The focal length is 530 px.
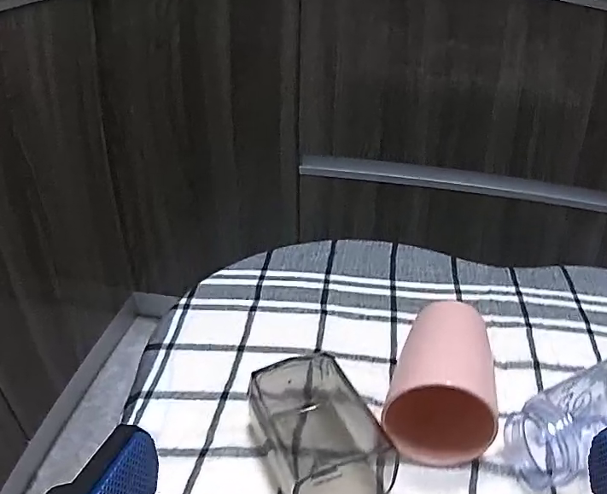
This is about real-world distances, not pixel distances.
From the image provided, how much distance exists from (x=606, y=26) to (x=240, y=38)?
58.5cm

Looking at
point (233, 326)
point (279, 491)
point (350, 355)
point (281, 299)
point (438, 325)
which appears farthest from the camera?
point (281, 299)

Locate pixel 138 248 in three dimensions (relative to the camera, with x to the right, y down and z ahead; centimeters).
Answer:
(-35.6, 0.0, 109.1)

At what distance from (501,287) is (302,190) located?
50.6 cm

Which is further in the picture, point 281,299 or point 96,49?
point 96,49

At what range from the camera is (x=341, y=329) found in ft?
1.454

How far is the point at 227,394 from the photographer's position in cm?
37.9

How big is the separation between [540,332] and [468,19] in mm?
515

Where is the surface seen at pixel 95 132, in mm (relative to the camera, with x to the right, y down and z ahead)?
(-400, -220, 927)

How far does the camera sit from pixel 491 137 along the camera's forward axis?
31.68 inches

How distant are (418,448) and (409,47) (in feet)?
2.075

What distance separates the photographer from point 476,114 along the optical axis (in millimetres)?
792

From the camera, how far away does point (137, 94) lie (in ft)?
2.972

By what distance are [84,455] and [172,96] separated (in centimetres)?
67.7

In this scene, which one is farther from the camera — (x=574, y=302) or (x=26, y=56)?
(x=26, y=56)

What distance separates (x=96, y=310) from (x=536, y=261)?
0.861 m

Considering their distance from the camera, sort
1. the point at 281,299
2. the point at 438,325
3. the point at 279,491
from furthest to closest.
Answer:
1. the point at 281,299
2. the point at 438,325
3. the point at 279,491

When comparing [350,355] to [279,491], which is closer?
[279,491]

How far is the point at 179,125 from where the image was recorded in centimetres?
92.1

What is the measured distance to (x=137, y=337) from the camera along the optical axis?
115.2cm

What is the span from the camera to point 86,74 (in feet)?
2.825

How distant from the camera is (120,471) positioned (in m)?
0.091

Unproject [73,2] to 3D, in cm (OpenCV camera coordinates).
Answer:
(-40.7, -42.1, 77.2)
